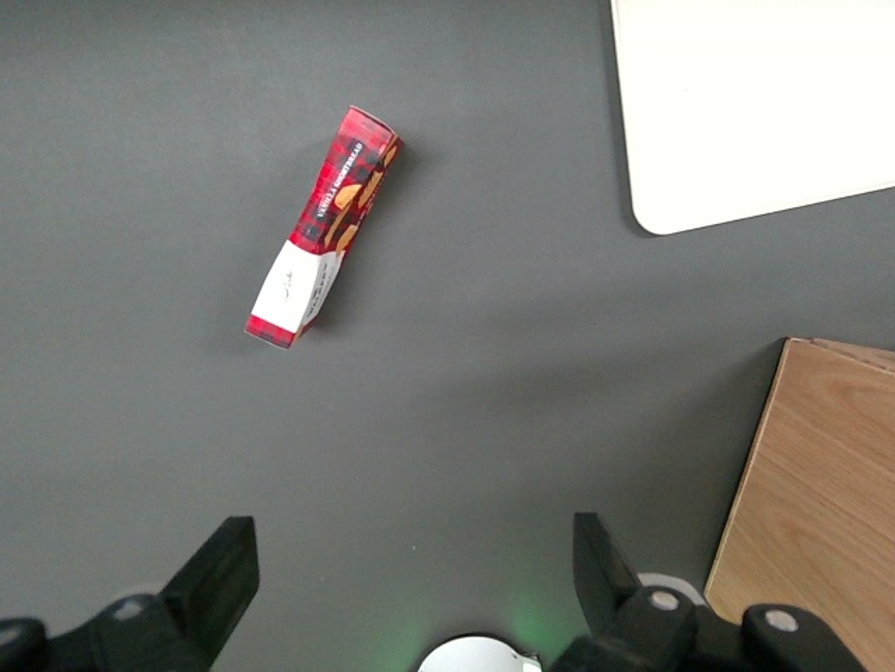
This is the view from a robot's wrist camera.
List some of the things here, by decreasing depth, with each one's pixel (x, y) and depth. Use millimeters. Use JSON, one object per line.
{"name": "wooden box", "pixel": [810, 525], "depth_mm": 545}
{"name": "white board", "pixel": [733, 109], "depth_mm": 539}
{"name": "red snack box", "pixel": [299, 279], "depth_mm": 476}

